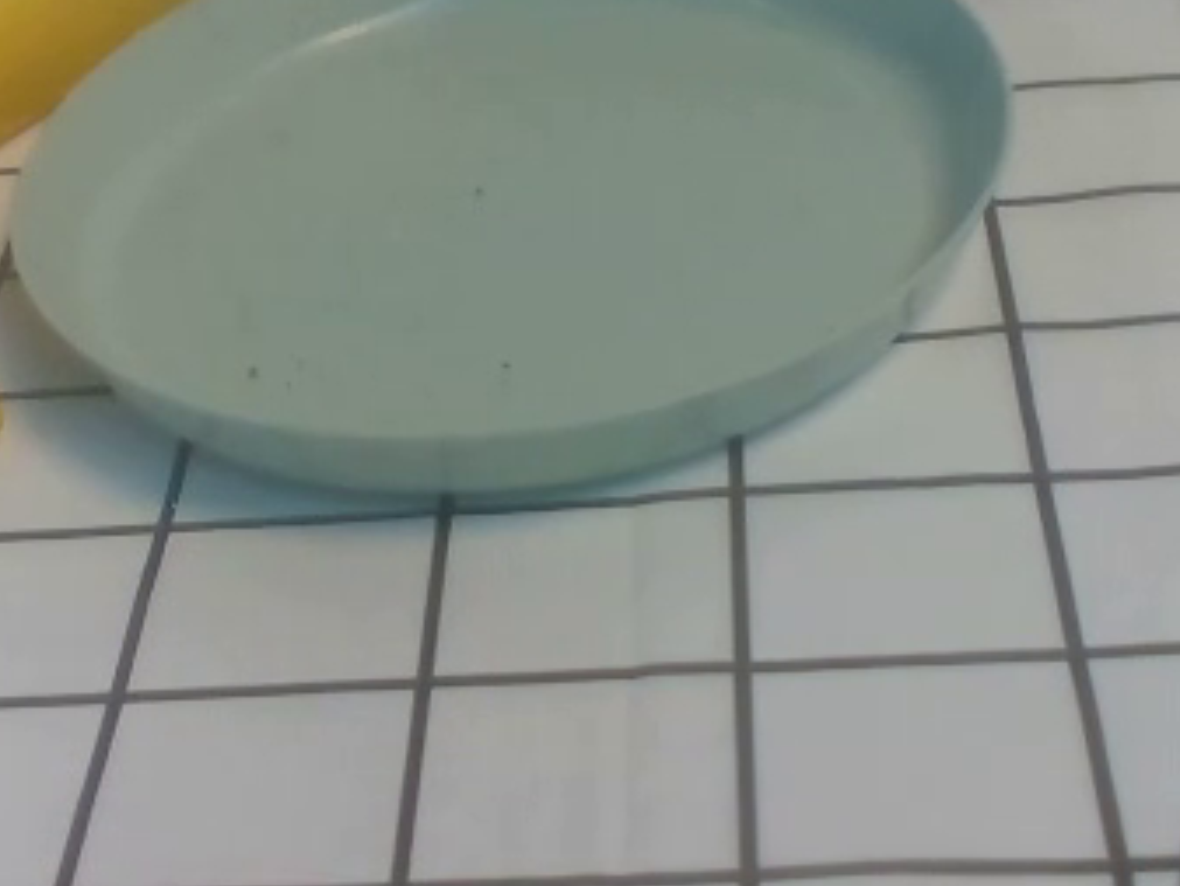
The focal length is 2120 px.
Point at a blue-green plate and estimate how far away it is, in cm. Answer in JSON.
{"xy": [512, 169], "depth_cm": 41.7}
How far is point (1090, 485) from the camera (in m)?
0.333
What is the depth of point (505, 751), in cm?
30.7
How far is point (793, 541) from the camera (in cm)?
33.3
